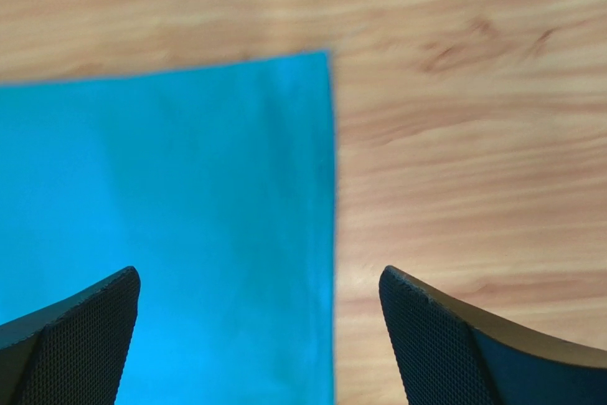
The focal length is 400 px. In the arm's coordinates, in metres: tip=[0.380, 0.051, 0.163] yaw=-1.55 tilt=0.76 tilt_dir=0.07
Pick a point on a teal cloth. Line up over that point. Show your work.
Teal cloth: pixel (53, 182)
Spot straight below the gripper: (274, 221)
Error right in the image ≈ -0.166 m
Error up in the image ≈ 0.029 m
Image right, in the arm's axes = (cos(yaw), sin(yaw)) = (cos(-1.55), sin(-1.55)) = (0.021, -1.000)
Image up, in the arm's axes = (-sin(yaw), cos(yaw)) = (1.000, 0.021)
Move = error right * image right + error up * image up = -0.166 * (0.021, -1.000) + 0.029 * (1.000, 0.021) = (0.026, 0.167) m
New position = tip + move = (0.380, 0.051) + (0.026, 0.167) = (0.406, 0.218) m
Distance to move = sqrt(0.026^2 + 0.167^2) = 0.169 m
Lined up before moving (within 0.02 m)? 0.169 >= 0.02, so no
